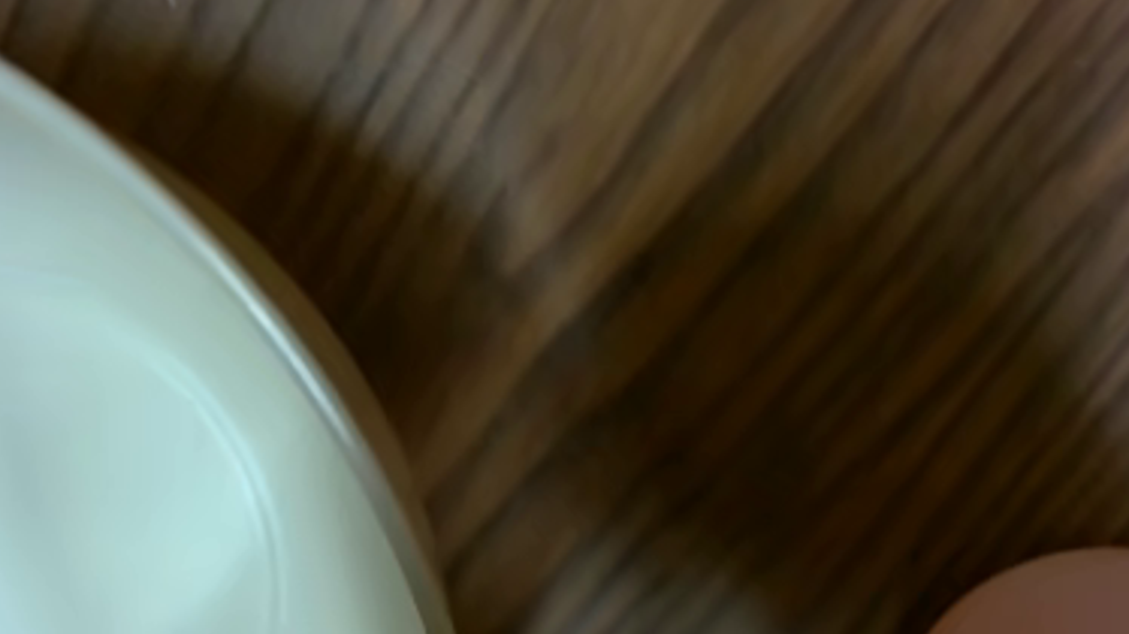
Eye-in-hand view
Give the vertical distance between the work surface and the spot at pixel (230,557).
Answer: 0.0 cm
